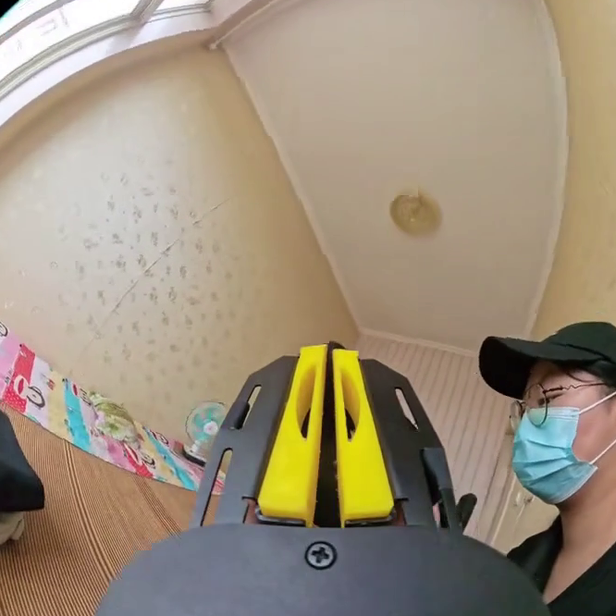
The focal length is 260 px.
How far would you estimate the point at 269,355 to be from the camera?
2.903 metres

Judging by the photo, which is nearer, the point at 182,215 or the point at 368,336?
the point at 182,215

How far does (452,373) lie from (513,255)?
191.5cm

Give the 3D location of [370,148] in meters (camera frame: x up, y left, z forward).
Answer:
(1.542, -0.551, 2.222)

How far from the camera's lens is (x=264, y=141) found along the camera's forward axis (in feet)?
8.553

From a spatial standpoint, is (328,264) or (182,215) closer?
(182,215)

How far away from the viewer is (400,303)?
11.581 feet

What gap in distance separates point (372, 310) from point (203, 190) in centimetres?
282.2

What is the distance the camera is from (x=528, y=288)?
223.4 cm

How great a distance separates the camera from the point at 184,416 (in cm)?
222.6

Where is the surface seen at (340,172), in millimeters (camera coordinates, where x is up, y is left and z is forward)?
(1439, -315, 2574)

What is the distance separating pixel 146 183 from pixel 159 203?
21.4cm

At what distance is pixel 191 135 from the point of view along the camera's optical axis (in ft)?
6.735

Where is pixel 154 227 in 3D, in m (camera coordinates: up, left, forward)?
(0.711, 1.282, 1.966)

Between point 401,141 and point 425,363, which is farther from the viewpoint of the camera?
point 425,363

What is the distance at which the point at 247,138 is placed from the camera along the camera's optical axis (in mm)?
2465

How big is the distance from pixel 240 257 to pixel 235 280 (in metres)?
0.239

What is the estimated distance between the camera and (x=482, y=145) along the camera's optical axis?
5.433 ft

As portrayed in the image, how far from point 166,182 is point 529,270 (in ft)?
11.709

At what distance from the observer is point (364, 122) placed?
2.051 m

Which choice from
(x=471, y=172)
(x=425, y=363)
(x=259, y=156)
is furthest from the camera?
(x=425, y=363)

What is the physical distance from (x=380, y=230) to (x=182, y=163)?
2.143 m

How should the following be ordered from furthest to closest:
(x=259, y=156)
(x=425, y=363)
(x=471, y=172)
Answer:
(x=425, y=363) → (x=259, y=156) → (x=471, y=172)
